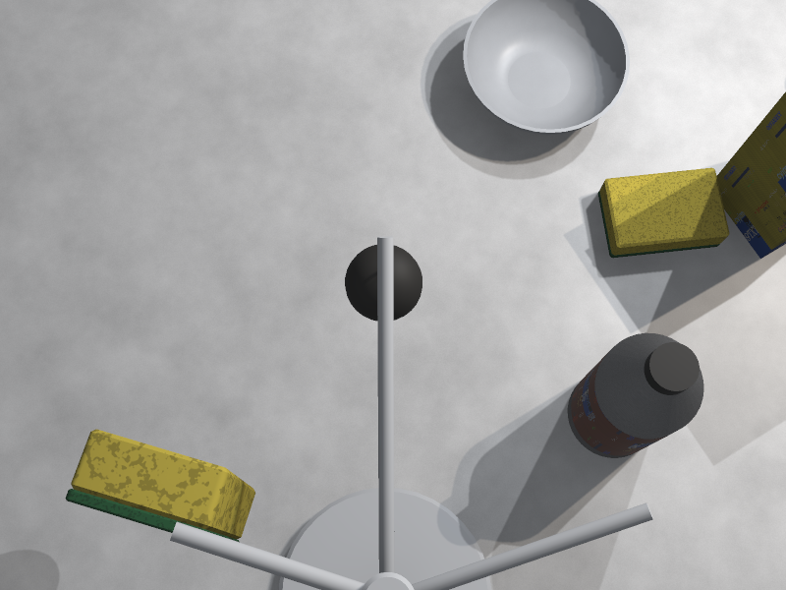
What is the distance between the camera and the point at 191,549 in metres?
0.720

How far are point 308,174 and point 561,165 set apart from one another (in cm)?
20.7

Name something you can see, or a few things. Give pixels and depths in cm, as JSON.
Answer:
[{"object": "ball", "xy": [367, 282], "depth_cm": 48.5}, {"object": "bowl", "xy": [546, 63], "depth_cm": 83.1}]

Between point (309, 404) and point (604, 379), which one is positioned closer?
point (604, 379)

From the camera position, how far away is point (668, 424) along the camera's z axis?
2.046 feet

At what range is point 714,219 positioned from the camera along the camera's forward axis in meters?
0.767

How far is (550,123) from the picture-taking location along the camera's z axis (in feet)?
2.656

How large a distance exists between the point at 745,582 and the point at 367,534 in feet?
0.909

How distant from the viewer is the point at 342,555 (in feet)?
2.316

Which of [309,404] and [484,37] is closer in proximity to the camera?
[309,404]

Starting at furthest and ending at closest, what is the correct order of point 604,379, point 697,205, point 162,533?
point 697,205 > point 162,533 > point 604,379

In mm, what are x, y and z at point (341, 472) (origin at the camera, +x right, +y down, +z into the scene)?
(-39, 133, 736)

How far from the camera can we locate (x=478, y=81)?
2.654 ft

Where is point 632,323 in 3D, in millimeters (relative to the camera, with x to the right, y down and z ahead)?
(187, 22, 772)

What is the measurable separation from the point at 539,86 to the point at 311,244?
234mm

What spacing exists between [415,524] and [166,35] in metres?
0.457

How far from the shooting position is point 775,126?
2.228 feet

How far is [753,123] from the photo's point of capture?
82.2 centimetres
